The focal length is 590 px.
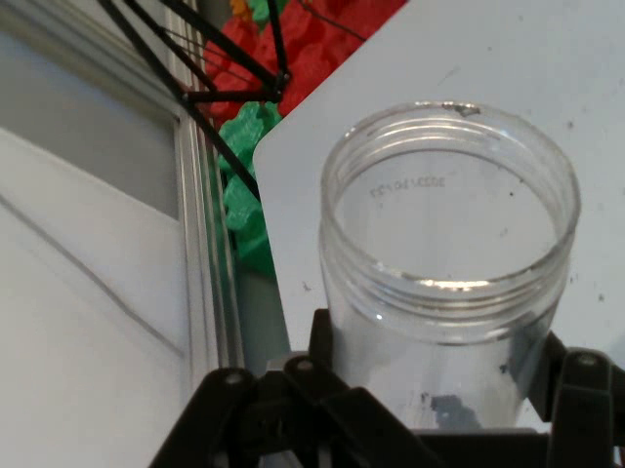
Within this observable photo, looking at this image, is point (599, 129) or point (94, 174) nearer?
point (599, 129)

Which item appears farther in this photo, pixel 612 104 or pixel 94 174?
pixel 94 174

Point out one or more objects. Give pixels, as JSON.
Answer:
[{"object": "jar", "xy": [449, 283]}]

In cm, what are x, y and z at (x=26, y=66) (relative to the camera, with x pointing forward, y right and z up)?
(92.0, -44.0, 26.1)

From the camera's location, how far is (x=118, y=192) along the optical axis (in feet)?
3.03

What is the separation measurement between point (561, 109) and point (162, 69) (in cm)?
51.3

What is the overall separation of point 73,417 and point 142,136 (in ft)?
1.85

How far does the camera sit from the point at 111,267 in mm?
815

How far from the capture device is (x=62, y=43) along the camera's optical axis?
993 millimetres

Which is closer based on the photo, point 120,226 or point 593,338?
point 593,338

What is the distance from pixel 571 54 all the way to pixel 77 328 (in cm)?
61.6

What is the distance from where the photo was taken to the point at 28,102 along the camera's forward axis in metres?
0.88

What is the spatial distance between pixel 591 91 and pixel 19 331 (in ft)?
2.05

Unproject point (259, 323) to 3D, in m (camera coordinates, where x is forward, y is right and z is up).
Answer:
(1.017, -0.091, -0.152)

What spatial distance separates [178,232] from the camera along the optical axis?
967mm

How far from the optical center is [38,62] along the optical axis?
946mm

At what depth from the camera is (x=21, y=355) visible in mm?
637

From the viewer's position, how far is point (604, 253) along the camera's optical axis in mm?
463
